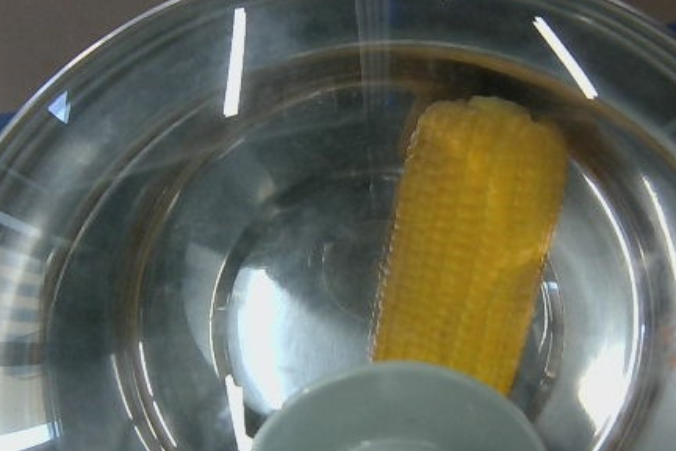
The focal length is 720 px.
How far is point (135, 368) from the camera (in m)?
0.249
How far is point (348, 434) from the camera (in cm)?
15.1
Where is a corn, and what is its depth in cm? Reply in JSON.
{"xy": [485, 169], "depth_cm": 20.9}
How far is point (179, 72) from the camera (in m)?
0.180
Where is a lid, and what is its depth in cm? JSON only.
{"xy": [155, 263], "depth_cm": 24.8}
